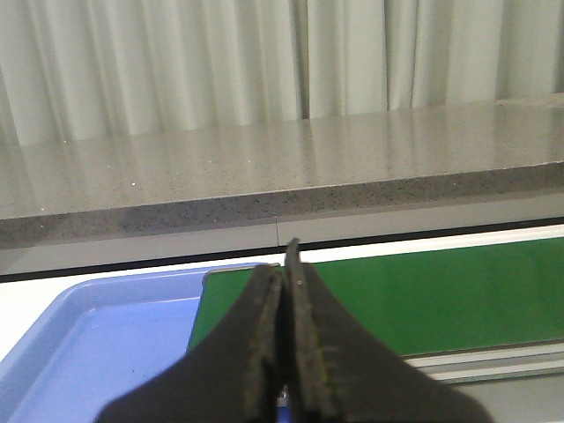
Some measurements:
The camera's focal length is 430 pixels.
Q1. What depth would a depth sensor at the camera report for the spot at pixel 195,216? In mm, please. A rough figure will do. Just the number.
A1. 603

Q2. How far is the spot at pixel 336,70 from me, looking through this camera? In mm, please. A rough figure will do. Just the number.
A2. 1195

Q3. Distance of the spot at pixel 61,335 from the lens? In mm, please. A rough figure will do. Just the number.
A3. 468

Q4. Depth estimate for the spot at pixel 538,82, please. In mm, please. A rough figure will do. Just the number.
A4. 1208

